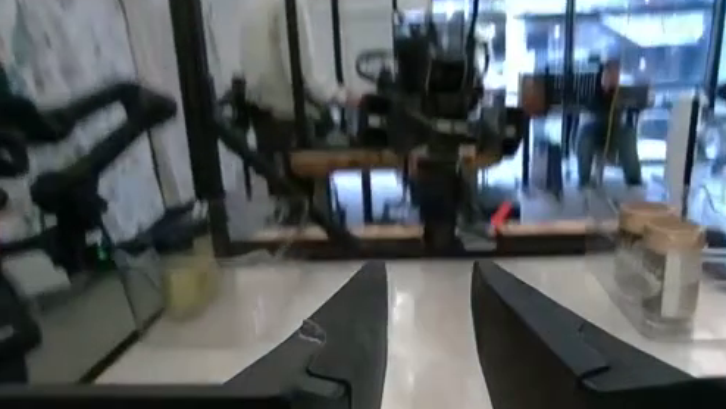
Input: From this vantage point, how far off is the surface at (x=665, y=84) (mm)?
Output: 3559 millimetres from the camera.
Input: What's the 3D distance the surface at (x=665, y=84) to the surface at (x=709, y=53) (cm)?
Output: Just about 38.4 centimetres.
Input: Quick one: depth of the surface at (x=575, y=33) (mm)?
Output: Roughly 3575 millimetres.
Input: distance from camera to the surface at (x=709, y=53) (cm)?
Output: It's roughly 347.2 centimetres from the lens.
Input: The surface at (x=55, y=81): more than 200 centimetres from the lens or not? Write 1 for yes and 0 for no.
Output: 1
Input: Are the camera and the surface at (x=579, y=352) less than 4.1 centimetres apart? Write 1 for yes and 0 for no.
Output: 0
